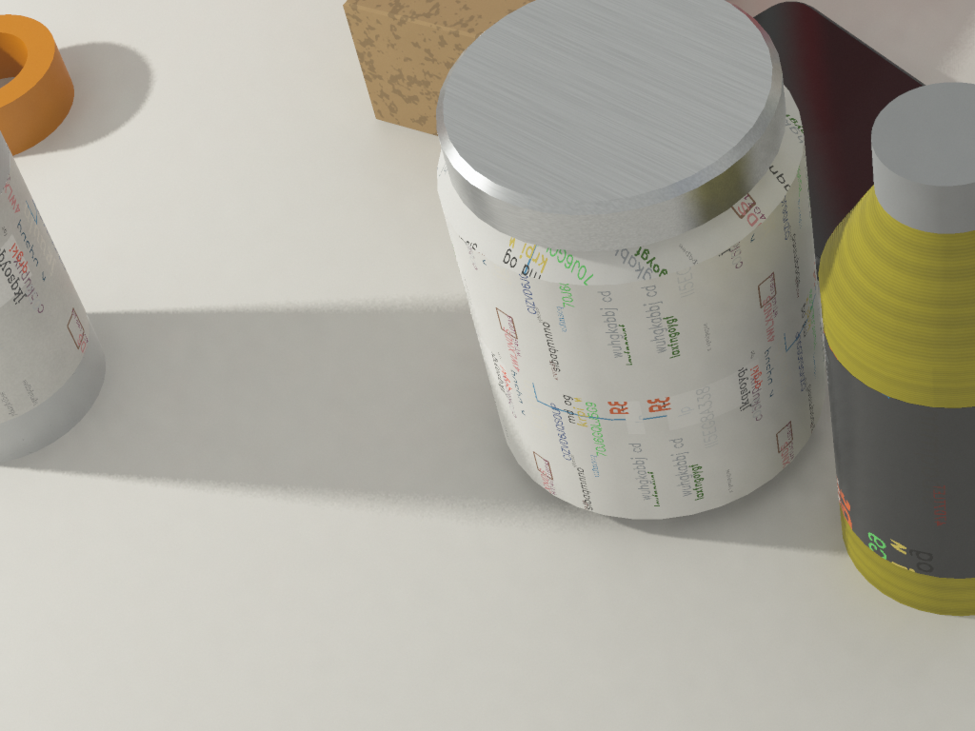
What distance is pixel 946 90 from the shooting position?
16.56 inches

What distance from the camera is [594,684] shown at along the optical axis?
1.616 feet

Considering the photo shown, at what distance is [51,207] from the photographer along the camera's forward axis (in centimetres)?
64.2

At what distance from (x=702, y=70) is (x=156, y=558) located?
193 mm

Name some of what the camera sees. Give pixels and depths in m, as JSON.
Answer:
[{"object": "jar", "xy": [636, 249], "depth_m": 0.451}]

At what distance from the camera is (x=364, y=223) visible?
61.2cm

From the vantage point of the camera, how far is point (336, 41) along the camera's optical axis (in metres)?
0.67

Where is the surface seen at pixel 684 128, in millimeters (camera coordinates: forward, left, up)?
(452, -42, 51)

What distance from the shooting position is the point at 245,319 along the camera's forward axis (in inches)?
23.41

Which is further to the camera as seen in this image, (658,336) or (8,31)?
(8,31)

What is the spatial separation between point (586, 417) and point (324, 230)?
152 millimetres

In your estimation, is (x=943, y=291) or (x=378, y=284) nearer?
(x=943, y=291)

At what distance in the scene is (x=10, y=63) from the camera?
0.68 meters

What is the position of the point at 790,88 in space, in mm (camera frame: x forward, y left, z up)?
(605, -87, 80)

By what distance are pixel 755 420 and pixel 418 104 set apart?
177 mm

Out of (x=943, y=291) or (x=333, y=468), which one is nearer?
(x=943, y=291)

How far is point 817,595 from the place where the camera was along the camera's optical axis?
1.633 feet

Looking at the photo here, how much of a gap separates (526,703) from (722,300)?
10.7 cm
